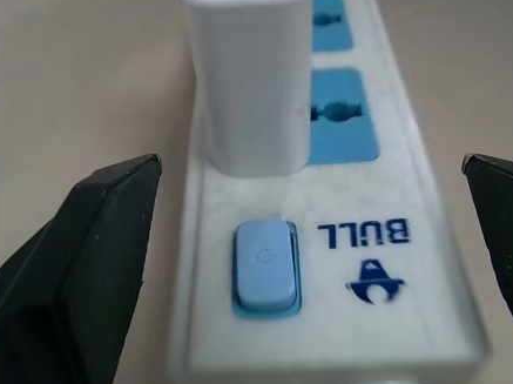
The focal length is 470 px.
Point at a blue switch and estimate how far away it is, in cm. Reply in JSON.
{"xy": [264, 260], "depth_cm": 8.8}
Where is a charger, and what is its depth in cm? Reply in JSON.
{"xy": [244, 42], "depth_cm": 8.3}
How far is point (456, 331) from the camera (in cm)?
8.3
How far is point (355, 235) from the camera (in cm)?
9.5
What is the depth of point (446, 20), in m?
0.200
